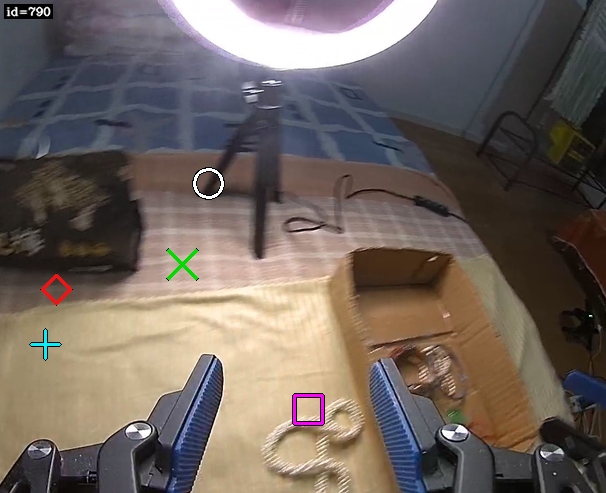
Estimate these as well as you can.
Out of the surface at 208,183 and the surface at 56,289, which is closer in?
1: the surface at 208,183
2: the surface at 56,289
2
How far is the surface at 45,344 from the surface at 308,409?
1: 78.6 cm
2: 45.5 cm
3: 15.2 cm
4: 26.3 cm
4
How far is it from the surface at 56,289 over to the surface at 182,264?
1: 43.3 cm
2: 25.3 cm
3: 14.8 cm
3
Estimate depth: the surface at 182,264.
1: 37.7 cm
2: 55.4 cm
1
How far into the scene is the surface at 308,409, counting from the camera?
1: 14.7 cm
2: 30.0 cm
2
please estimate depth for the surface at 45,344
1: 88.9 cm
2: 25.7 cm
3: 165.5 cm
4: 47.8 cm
2
